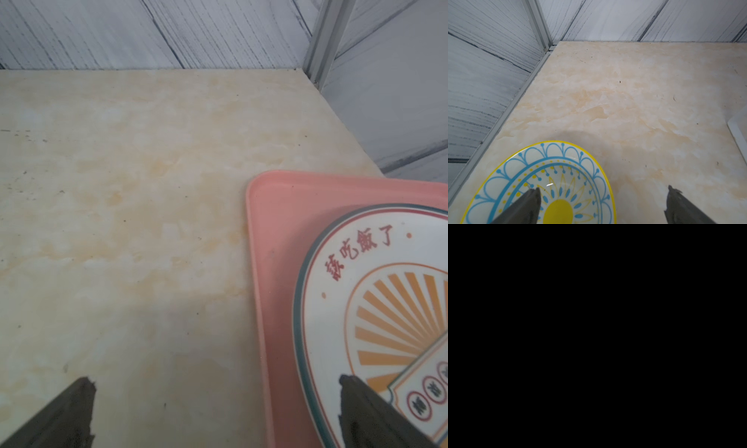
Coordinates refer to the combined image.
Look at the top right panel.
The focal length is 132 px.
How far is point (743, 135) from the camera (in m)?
0.179
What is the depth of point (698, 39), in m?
0.327
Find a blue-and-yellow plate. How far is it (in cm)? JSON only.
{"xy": [530, 156], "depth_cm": 13.4}
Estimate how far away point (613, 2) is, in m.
0.294
